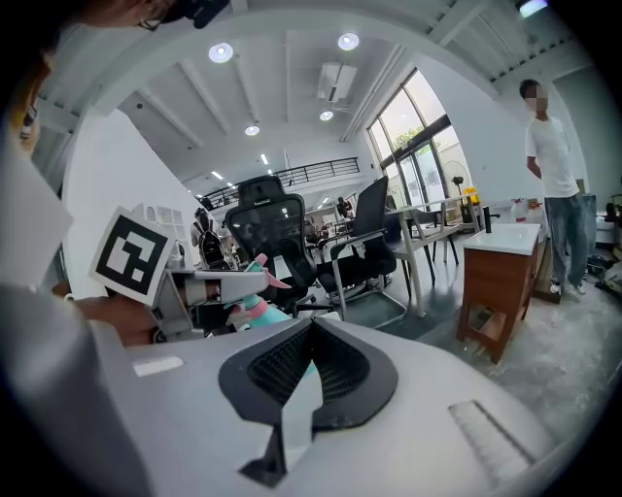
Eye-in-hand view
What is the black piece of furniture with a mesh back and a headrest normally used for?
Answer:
It is normally used for sitting, typically while working at a desk.
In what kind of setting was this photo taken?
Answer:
An indoor workspace with a high ceiling
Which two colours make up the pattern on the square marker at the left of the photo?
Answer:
The pattern on the square marker is black and white.
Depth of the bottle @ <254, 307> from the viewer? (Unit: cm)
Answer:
Close to 19 centimeters.
